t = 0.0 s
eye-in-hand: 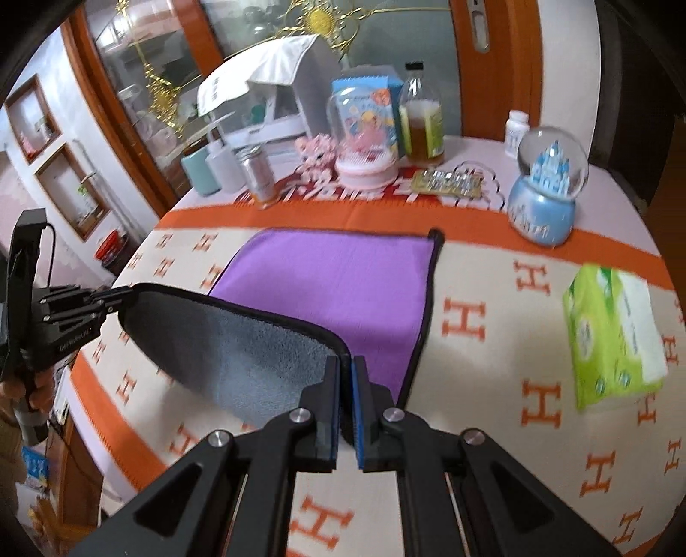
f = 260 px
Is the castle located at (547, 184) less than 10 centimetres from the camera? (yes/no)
No
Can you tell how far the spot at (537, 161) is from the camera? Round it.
23 centimetres
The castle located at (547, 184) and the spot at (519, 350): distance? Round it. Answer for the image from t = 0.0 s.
20 centimetres
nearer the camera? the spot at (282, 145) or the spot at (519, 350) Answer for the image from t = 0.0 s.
The spot at (519, 350)
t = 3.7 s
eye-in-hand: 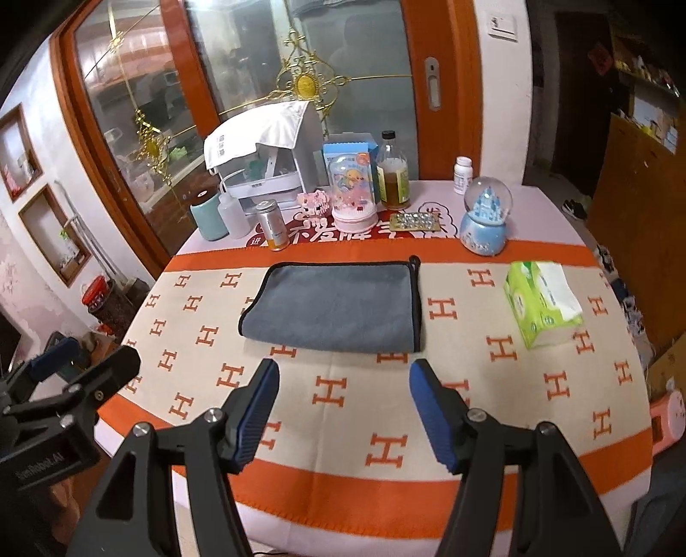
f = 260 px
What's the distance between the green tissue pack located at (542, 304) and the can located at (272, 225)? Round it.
54 centimetres
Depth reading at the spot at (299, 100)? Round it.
60 centimetres
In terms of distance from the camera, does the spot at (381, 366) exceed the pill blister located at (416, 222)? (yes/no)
No
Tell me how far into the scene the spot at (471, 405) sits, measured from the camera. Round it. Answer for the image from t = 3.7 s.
31 centimetres
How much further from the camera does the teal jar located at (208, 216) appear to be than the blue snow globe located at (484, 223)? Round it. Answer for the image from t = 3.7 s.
20 centimetres
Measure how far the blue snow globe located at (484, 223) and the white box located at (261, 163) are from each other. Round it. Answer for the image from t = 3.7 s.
57 centimetres
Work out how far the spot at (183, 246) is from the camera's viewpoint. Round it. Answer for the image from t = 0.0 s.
46 centimetres
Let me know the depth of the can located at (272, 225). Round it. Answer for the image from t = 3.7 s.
55 centimetres
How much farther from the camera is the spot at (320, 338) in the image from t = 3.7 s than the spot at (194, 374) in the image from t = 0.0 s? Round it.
19 centimetres
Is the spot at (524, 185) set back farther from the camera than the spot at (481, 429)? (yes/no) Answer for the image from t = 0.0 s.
Yes
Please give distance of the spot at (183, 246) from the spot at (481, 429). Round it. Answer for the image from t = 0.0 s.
57 centimetres
